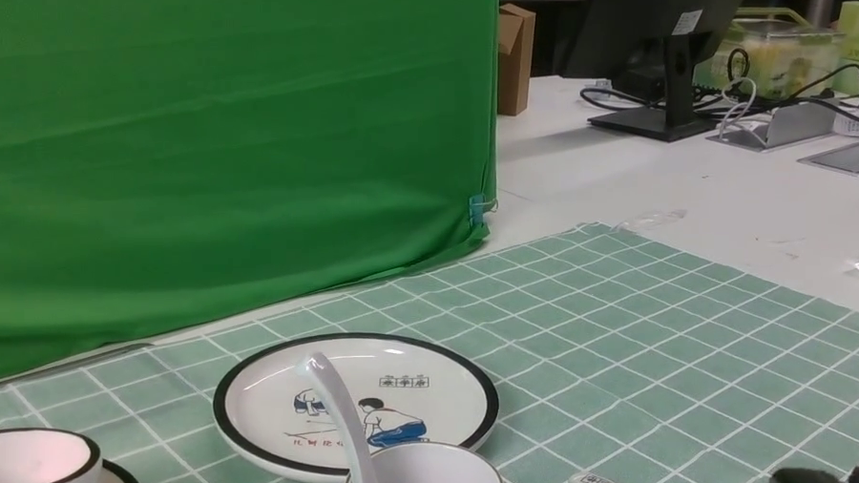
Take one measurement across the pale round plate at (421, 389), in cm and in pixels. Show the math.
Actual size ≈ 19.1 cm
Edge pixels: (223, 435), (480, 369)
Size in the image = √((480 - 223)² + (435 - 369)²) = 265 px
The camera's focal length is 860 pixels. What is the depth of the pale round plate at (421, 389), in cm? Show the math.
Depth = focal length · actual size / size in the image = 860 · 19.1 / 265 = 62.0 cm
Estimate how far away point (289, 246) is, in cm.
76.4
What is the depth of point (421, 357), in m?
0.664
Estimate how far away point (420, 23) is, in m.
0.789
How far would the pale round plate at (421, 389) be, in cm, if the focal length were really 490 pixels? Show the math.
Depth = focal length · actual size / size in the image = 490 · 19.1 / 265 = 35.3 cm
